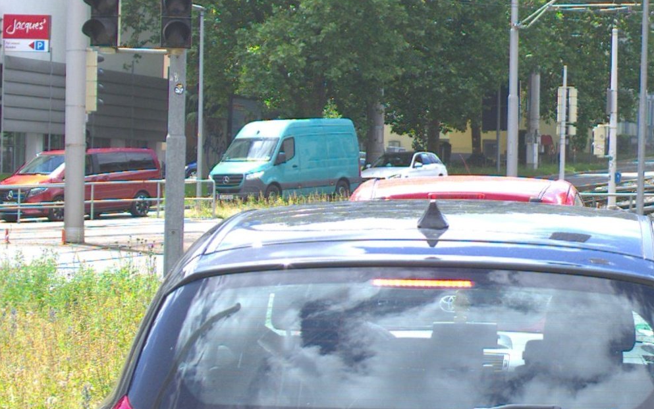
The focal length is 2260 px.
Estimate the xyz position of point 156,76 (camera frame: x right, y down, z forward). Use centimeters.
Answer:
(-599, -447, 7960)

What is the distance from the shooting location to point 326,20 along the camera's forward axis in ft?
236

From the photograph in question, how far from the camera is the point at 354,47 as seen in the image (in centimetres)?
7143

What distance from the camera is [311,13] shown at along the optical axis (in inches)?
3068

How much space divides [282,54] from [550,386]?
65846 mm

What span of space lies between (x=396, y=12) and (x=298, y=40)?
10.6ft

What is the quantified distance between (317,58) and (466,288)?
6577cm

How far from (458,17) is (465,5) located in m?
1.04

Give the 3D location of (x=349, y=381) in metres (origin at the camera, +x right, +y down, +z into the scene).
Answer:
(0.05, 0.42, 5.41)

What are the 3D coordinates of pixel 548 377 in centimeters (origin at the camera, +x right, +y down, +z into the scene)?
(49, 38, 495)

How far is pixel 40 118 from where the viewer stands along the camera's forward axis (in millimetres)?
70373

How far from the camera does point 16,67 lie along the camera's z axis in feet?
228

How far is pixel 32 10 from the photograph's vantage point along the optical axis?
70.4m

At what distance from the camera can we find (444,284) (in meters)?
4.75

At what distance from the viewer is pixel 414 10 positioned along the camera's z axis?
71.4m

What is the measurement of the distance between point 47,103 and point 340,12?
31.4ft

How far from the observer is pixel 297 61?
70866 millimetres

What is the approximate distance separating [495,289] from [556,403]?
0.49 m
